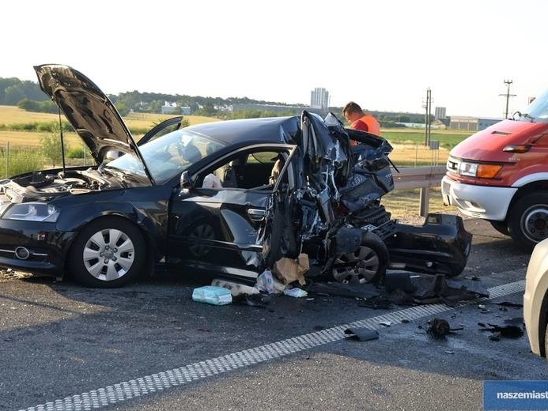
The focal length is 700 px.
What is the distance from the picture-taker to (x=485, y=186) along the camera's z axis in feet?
30.0

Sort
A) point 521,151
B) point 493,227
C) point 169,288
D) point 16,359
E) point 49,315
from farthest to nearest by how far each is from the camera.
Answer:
point 493,227
point 521,151
point 169,288
point 49,315
point 16,359

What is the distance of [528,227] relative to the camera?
9.04 m

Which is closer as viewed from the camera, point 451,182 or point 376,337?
point 376,337

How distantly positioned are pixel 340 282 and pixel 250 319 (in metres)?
1.50

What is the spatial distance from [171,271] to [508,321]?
3049mm

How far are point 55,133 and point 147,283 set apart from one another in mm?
26964

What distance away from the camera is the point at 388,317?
5.89m

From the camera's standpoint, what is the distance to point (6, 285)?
635 centimetres

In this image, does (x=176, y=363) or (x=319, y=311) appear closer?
(x=176, y=363)

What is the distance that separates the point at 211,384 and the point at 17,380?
3.81 feet

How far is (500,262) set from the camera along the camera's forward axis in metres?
8.34

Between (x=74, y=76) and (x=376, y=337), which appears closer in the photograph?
(x=376, y=337)

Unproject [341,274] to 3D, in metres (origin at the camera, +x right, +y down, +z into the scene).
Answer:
(0.67, 0.69, 6.93)

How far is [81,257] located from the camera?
6236 millimetres

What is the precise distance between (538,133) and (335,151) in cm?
320

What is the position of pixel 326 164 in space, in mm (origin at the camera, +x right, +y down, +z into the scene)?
(529, -415, 6970)

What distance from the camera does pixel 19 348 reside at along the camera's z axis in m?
4.74

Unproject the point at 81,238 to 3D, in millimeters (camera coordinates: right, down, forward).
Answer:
(-1723, 294, 6216)

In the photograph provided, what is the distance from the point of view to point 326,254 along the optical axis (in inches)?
270

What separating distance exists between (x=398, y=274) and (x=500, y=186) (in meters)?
3.05

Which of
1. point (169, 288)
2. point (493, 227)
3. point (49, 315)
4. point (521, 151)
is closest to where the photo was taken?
point (49, 315)

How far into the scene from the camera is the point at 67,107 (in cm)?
718
